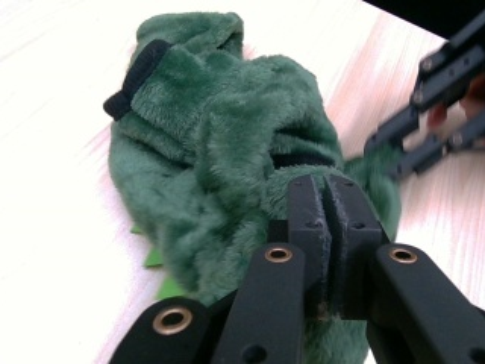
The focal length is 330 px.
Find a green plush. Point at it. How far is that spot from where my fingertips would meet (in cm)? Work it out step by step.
Where the fingertips would meet: pixel (319, 204), depth ≈ 11.4 cm
Green plush: pixel (223, 128), depth ≈ 16.3 cm
Ahead = object depth - fingertip depth = 16.3 - 11.4 = 4.9 cm
Right of the fingertips ≈ -4.3 cm
Down from the fingertips ≈ -3.4 cm
Total distance = √(ahead² + right² + down²) = √(4.9² + (-4.3)² + (-3.4)²) = 7.4 cm
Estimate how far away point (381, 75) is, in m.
0.311
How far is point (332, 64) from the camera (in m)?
0.304
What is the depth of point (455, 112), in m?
0.301
